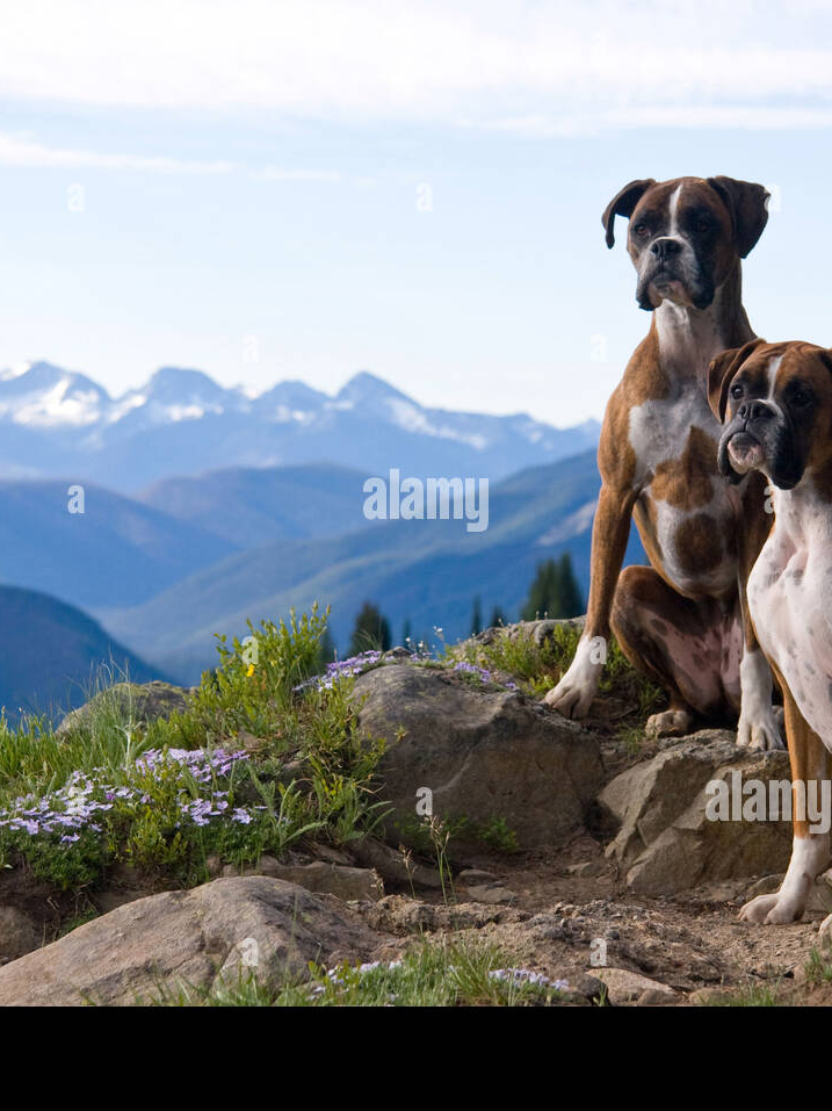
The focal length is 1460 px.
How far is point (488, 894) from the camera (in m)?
8.242
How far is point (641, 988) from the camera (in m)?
5.945
